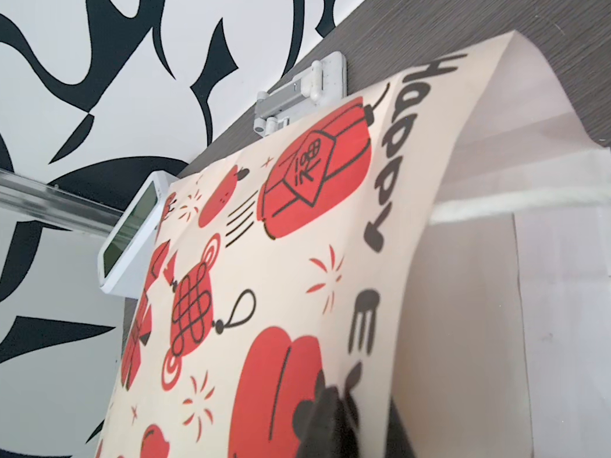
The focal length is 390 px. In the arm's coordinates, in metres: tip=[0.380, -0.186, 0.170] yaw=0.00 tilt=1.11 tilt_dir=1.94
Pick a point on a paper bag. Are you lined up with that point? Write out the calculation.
Paper bag: at (268, 313)
Spot straight below the gripper: (522, 421)
Offset right in the picture ≈ -0.036 m
Offset up in the picture ≈ 0.029 m
Picture right, in the arm's axes = (cos(yaw), sin(yaw)) = (cos(0.00), sin(0.00)) = (1.000, 0.000)
Picture up, in the arm's axes = (-sin(yaw), cos(yaw)) = (0.000, 1.000)
Move = offset right · picture right + offset up · picture up = -0.036 · (1.000, 0.000) + 0.029 · (0.000, 1.000) = (-0.036, 0.029) m
New position = tip + move = (0.380, -0.186) + (-0.036, 0.029) = (0.344, -0.157) m
Length of the move = √((-0.036)² + 0.029²) = 0.046 m
Lined up (within 0.02 m)? 0.046 ≥ 0.02, so no
